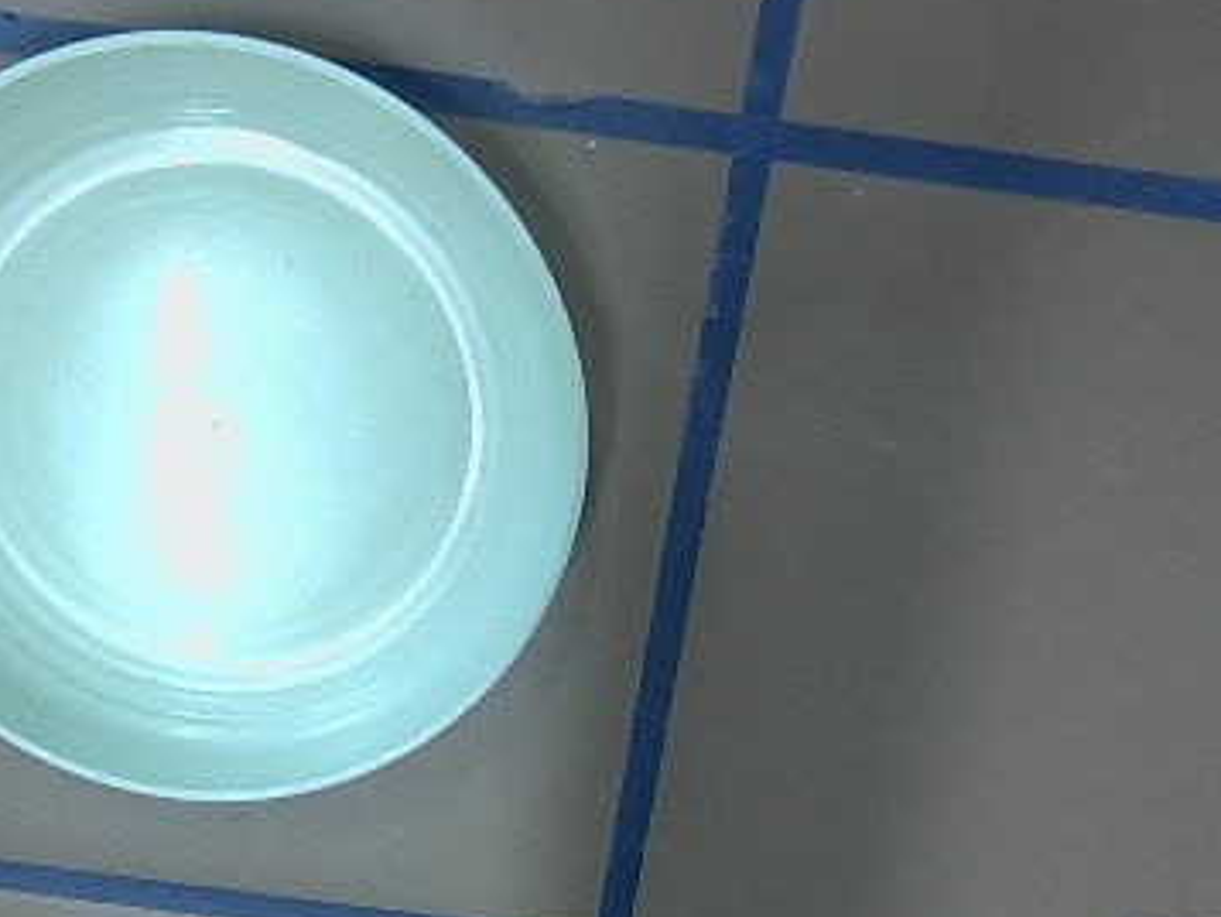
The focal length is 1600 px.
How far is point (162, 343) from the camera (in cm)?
41.3
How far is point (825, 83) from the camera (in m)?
0.397
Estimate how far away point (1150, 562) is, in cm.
43.3
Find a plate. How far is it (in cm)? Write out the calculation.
Location: (200, 381)
Edges: (198, 35), (198, 795)
Apparent size = 795 - 35 = 760 px
True size: about 19.5 cm
Distance = focal length * true size / apparent size = 1600 * 19.5 / 760 = 41.1 cm
